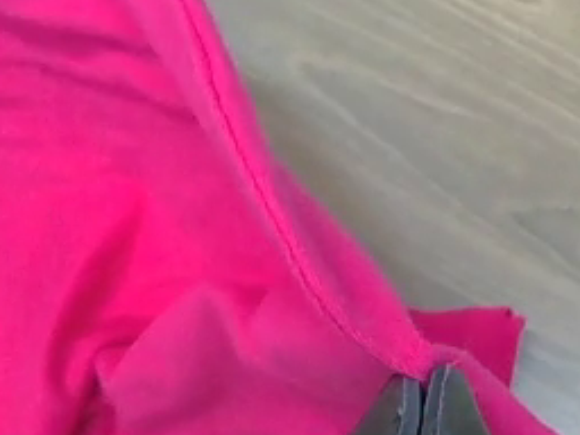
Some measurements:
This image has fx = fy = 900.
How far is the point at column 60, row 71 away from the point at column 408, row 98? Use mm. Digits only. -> 174
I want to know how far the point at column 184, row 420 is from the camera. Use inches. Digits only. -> 15.9
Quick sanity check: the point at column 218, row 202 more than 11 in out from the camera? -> yep
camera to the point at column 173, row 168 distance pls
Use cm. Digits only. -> 45.6
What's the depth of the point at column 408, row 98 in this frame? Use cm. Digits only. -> 45.5
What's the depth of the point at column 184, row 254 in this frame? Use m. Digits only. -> 0.442
